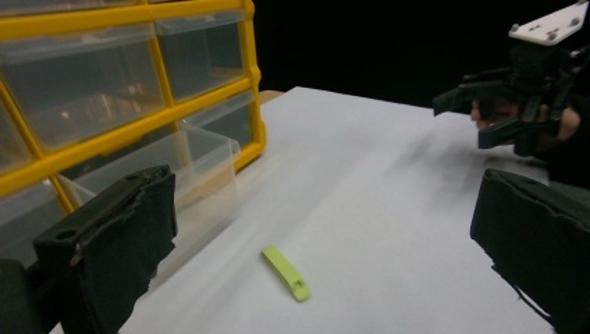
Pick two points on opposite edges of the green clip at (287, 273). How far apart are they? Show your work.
Real size: about 6.1 cm
Edge pixels: (267, 247), (307, 299)
Apparent size = sqrt((307 - 267)^2 + (299 - 247)^2) = 66 px
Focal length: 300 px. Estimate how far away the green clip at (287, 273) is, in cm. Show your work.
Distance from the camera = focal length * real size / apparent size = 300 * 6.1 / 66 = 27.7 cm
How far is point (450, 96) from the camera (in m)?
0.376
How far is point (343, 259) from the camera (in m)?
0.287
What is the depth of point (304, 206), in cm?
35.4
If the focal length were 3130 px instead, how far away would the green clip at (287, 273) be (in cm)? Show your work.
Distance from the camera = focal length * real size / apparent size = 3130 * 6.1 / 66 = 289.3 cm
